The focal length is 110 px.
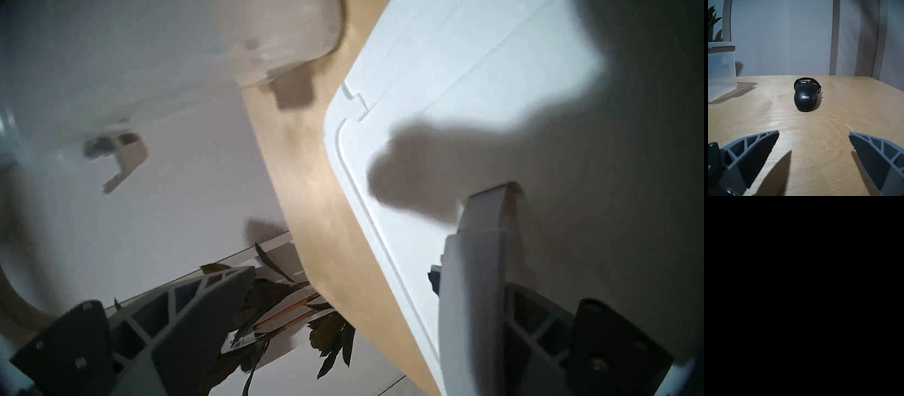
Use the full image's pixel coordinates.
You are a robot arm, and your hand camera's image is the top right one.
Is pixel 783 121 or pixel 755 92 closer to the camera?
pixel 783 121

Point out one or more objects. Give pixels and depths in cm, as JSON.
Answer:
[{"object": "mouse", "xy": [805, 97], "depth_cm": 23.1}]

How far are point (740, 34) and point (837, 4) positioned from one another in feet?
4.364

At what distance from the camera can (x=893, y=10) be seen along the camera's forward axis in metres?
1.096

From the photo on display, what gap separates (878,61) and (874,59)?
0.110 meters

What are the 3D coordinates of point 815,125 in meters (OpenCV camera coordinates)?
(0.017, 0.049, 0.189)

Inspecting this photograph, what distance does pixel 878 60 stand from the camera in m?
1.450

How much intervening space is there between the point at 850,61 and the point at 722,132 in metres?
1.703

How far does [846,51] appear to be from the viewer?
4.864 feet

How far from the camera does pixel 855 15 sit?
4.268 ft

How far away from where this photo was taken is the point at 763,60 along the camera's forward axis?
1.440m

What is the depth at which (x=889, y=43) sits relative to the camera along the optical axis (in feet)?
4.189

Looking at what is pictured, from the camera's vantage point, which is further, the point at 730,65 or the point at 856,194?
the point at 730,65

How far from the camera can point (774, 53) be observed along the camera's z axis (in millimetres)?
1415

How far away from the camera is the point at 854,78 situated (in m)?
0.531

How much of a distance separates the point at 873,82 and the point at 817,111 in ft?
1.292

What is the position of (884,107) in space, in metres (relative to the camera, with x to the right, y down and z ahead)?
(0.198, 0.024, 0.244)

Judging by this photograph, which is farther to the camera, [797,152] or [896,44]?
[896,44]
